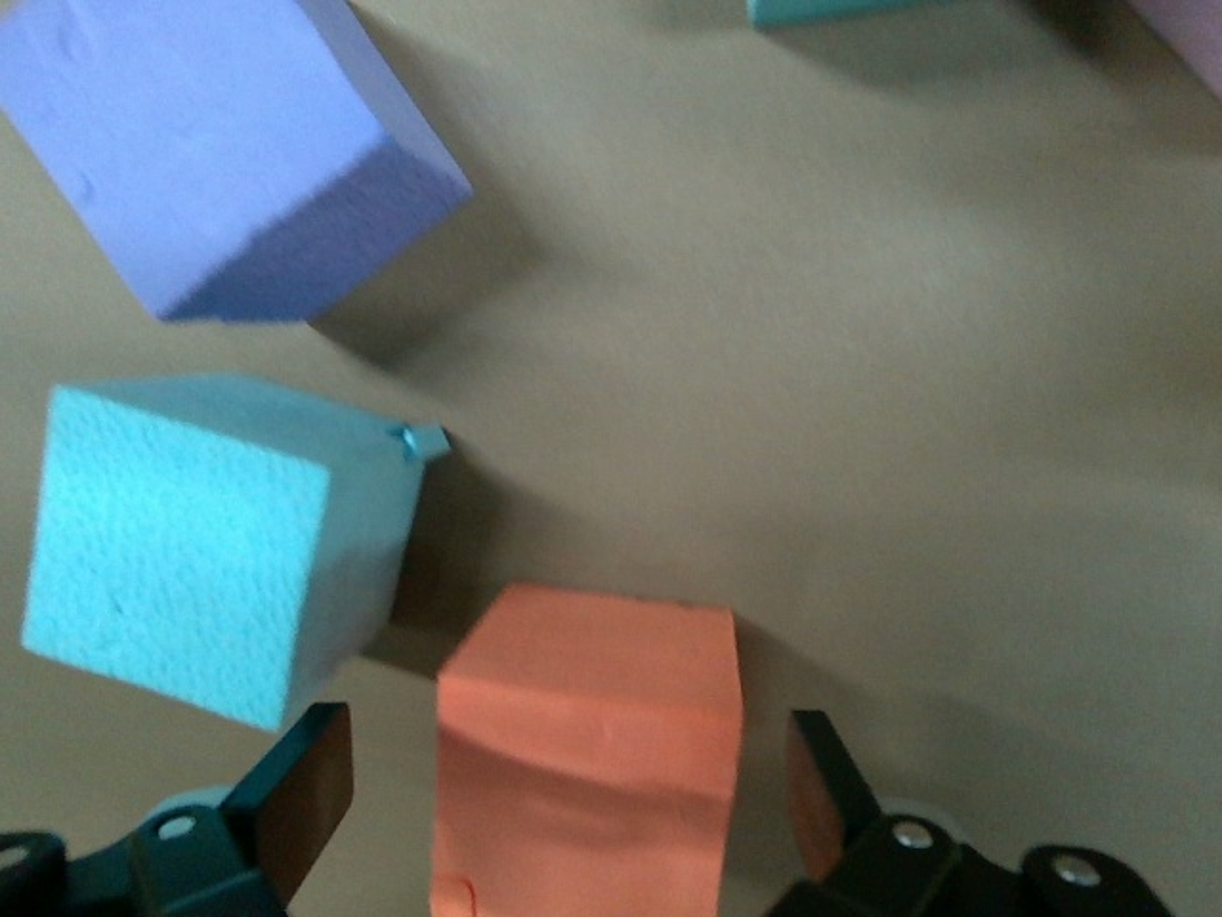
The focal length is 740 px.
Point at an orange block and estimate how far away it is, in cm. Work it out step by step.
Location: (592, 707)
Endpoints: (439, 749), (737, 759)
Size in the image = √((737 − 439)² + (759 − 749)²) = 298 px
Actual size ≈ 6.0 cm
Depth = focal length × actual size ÷ size in the image = 740 × 6.0 ÷ 298 = 14.9 cm
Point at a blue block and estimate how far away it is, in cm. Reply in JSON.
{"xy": [226, 514], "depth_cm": 14.6}
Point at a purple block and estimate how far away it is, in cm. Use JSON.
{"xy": [235, 144], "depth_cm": 13.4}
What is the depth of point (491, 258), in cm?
19.2
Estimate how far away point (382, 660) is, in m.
0.21
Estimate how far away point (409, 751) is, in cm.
21.9
